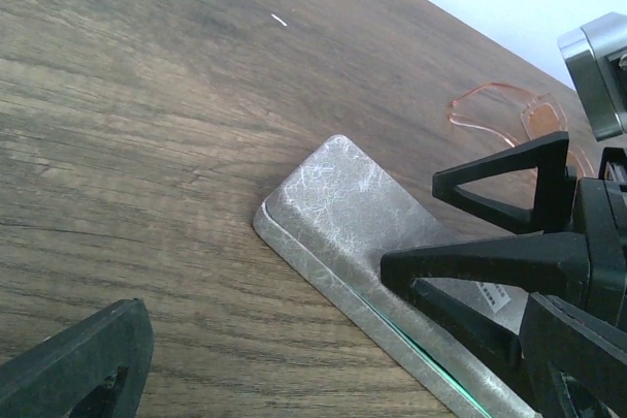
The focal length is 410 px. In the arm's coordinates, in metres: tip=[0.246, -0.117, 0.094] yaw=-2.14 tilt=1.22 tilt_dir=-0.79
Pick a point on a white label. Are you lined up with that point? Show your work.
White label: at (496, 296)
Spot straight below the gripper: (217, 397)
Error right in the image ≈ 0.131 m
Error up in the image ≈ 0.057 m
Image right, in the arm's axes = (cos(yaw), sin(yaw)) = (cos(-2.14), sin(-2.14)) = (-0.539, -0.842)
Image up, in the arm's axes = (-sin(yaw), cos(yaw)) = (0.842, -0.539)
Move = error right × image right + error up × image up = 0.131 × (-0.539, -0.842) + 0.057 × (0.842, -0.539) = (-0.023, -0.141) m
Target = tip + move = (0.246, -0.117) + (-0.023, -0.141) = (0.223, -0.258) m
Distance to move = √((-0.023)² + (-0.141)²) = 0.143 m
Lined up (within 0.02 m)? 0.143 ≥ 0.02, so no
